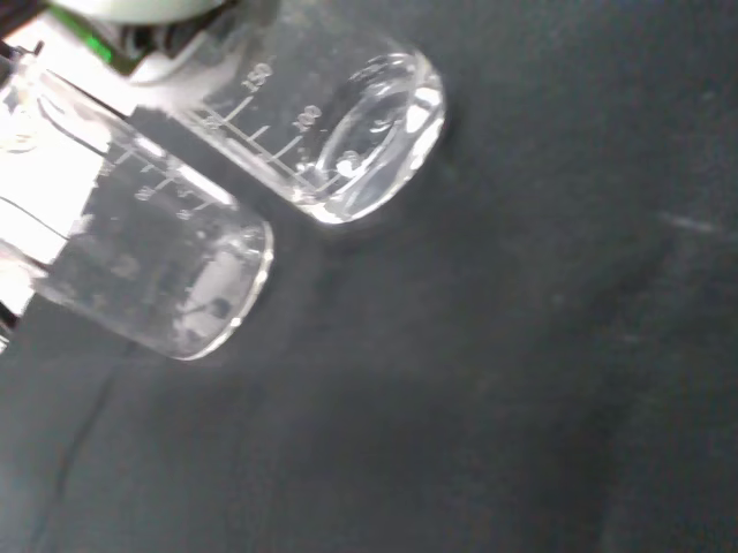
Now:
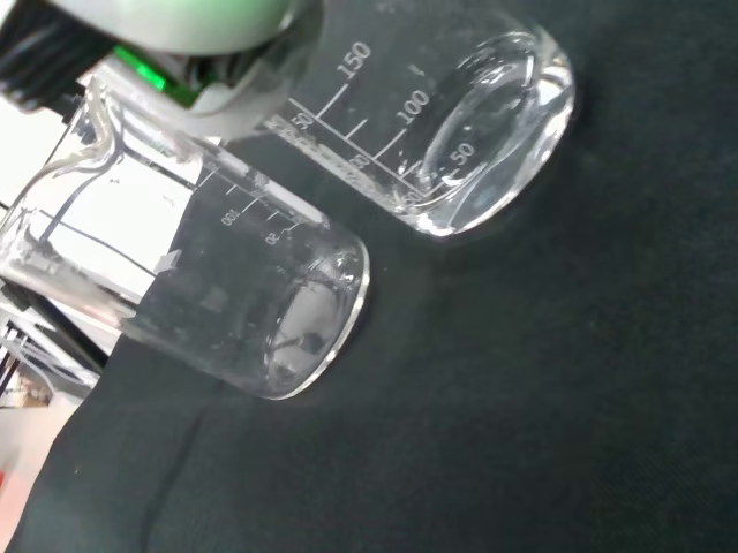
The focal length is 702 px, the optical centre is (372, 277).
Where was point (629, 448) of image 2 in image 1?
[453, 402]
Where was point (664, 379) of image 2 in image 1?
[482, 351]
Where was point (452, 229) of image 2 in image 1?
[341, 219]
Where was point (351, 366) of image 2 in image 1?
[253, 332]
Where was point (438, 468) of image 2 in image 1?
[317, 418]
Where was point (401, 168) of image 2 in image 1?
[300, 165]
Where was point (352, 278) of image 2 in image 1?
[257, 253]
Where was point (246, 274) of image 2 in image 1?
[159, 249]
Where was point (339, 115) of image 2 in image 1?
[244, 121]
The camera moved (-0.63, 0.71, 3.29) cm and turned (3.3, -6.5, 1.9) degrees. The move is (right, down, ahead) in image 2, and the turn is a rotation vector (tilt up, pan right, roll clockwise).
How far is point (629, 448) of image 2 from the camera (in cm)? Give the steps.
In image 1: (453, 402)
Lens distortion: small
With the camera's turn undone = (453, 402) rotated by (-3.3, 6.5, -1.9) degrees = (542, 443)
Shift in x = 542 − 629 = -87 px
Pixels from centre = 542 − 372 = 170 px
Depth = (focal length × move right − pixels from centre × move ahead) / shift = (702 × (-0.63) − 170 × 3.29) / (-87) = (-442.26 − 559.3) / (-87) = -1001.56 / (-87) = 11.5 cm
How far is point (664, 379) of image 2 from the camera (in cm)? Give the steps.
In image 1: (482, 351)
Lens distortion: small
With the camera's turn undone = (482, 351) rotated by (-3.3, 6.5, -1.9) degrees = (570, 389)
Shift in x = 570 − 664 = -94 px
Pixels from centre = 570 − 372 = 198 px
Depth = (focal length × move right − pixels from centre × move ahead) / shift = (702 × (-0.63) − 198 × 3.29) / (-94) = (-442.26 − 651.42) / (-94) = -1093.68 / (-94) = 11.6 cm
